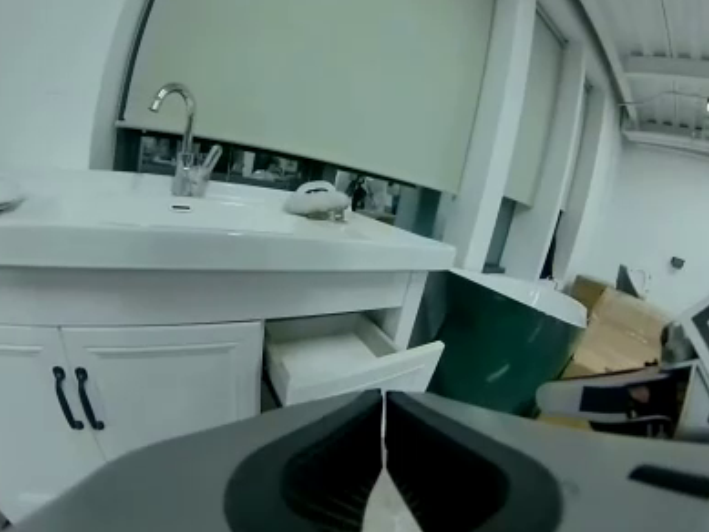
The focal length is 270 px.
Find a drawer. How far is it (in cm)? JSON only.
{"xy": [330, 356], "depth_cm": 56.4}
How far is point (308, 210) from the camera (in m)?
0.747
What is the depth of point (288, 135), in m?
0.969
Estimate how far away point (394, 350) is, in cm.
59.6
